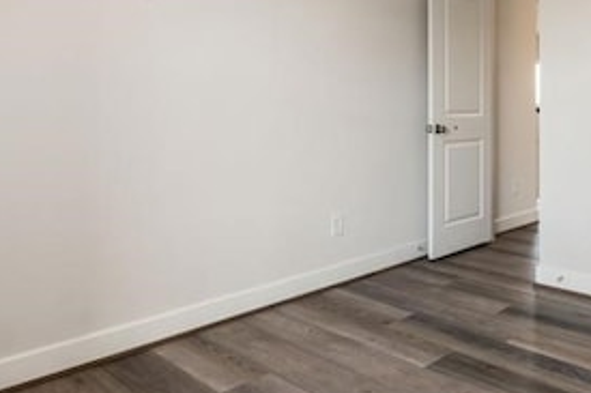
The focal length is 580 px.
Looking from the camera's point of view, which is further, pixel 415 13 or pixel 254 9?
pixel 415 13

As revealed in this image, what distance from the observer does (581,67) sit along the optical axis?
3.14m

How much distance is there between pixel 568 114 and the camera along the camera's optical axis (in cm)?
325

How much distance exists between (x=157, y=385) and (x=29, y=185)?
988 mm

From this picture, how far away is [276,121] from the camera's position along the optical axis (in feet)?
11.2

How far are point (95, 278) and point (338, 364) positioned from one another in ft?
3.82

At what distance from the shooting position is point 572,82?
3193mm

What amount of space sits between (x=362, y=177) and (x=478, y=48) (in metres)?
1.45

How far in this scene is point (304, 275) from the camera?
367cm

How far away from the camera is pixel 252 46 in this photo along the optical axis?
3.26 metres

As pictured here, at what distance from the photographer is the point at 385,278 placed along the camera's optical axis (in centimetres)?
392

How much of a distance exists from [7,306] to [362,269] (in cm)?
201

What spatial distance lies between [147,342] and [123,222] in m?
0.60

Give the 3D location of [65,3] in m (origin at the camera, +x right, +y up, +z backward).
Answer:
(-0.98, 0.86, -2.66)

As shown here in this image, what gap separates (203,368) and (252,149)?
1.14m

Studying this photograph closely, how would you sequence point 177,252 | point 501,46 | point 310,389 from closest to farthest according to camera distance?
point 310,389 < point 177,252 < point 501,46

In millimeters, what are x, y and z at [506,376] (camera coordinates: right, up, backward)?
(903, -750, -2488)

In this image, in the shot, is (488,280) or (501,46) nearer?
(488,280)

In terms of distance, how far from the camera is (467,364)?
263cm

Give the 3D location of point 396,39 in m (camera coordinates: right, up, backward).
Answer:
(0.72, 1.12, -3.95)

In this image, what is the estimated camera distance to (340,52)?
144 inches

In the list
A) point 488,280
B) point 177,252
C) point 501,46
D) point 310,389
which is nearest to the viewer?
point 310,389

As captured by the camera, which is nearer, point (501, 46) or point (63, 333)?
point (63, 333)
